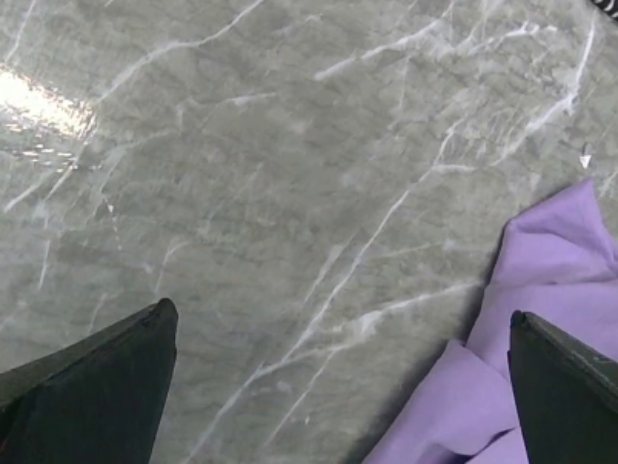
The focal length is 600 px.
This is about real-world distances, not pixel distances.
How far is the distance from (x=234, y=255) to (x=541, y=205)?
195 millimetres

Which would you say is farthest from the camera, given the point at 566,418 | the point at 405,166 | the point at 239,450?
the point at 405,166

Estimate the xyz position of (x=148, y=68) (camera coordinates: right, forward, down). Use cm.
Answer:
(-6.9, 26.9, -7.1)

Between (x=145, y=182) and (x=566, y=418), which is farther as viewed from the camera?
(x=145, y=182)

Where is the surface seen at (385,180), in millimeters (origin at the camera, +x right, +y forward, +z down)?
(41, 321, -27)

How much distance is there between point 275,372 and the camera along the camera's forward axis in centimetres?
30.3

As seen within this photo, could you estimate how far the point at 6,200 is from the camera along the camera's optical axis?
0.824 ft

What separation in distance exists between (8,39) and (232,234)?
11.9 centimetres

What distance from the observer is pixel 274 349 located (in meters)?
0.302

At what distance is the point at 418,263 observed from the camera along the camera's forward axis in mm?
333

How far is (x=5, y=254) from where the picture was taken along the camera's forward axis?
0.827ft

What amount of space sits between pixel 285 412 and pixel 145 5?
20.2 centimetres

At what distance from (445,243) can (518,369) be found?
20.7cm

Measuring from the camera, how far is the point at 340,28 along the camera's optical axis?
0.304m

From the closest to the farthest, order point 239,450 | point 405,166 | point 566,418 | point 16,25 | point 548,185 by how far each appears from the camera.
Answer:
point 566,418
point 16,25
point 239,450
point 405,166
point 548,185

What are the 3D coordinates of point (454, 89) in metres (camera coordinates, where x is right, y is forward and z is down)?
(0.082, 0.334, -0.080)

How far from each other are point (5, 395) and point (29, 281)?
178 mm

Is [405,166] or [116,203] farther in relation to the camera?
[405,166]

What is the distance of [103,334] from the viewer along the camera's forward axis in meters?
0.126

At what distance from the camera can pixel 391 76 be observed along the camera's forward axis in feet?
1.040

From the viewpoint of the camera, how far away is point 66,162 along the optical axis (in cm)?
25.9

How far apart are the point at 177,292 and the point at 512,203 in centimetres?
20.4

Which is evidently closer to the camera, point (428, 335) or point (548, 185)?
point (428, 335)
